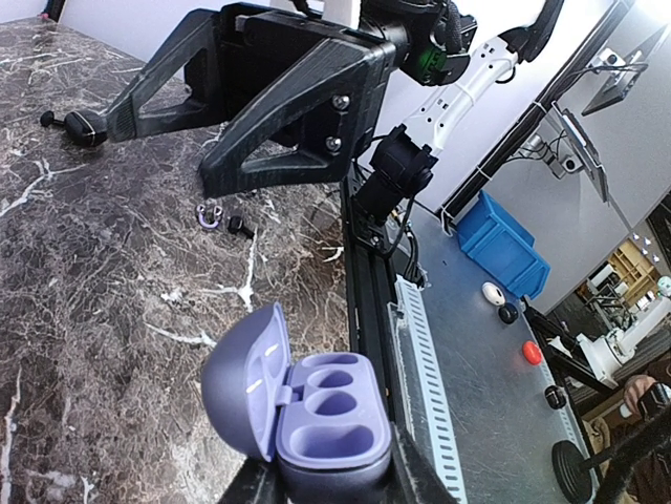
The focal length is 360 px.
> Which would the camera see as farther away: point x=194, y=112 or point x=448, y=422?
point x=448, y=422
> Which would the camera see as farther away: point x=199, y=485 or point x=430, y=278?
point x=430, y=278
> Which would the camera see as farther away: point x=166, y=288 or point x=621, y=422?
point x=621, y=422
